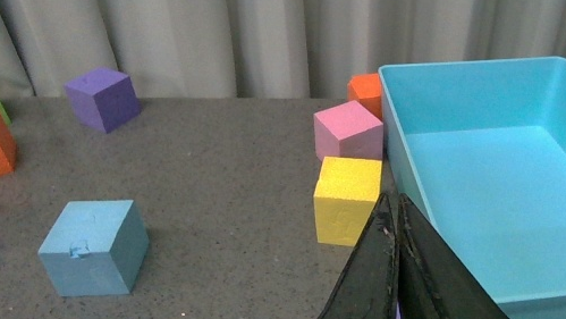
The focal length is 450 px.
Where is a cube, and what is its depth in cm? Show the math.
Position in the image: (92, 251)
Opposite edges: (92, 201), (94, 294)
Span in pixels = √((94 − 92)² + (294 − 201)²) = 93 px
Real span ≈ 8.0 cm
Depth = focal length × real span ÷ span in pixels = 450 × 8.0 ÷ 93 = 38.7 cm
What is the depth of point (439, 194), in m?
0.498
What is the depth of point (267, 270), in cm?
41.6
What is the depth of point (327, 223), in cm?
42.8
